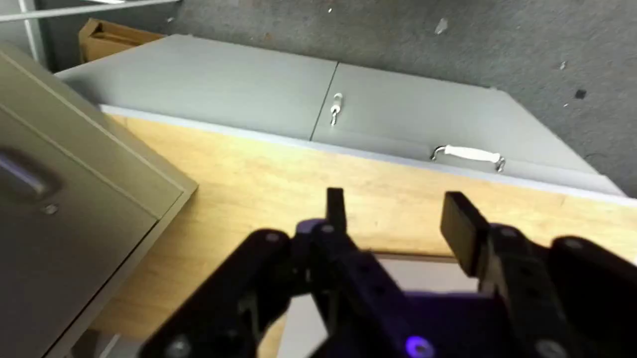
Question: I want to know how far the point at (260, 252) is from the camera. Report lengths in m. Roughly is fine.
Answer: 0.11

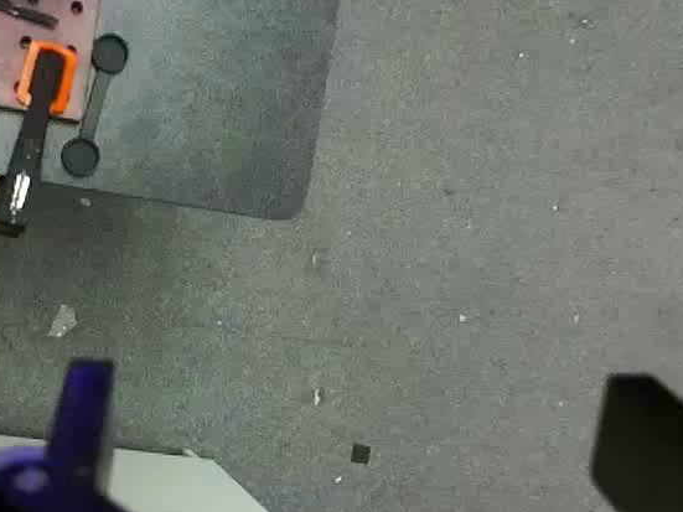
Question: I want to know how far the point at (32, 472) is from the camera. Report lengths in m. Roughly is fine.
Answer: 0.11

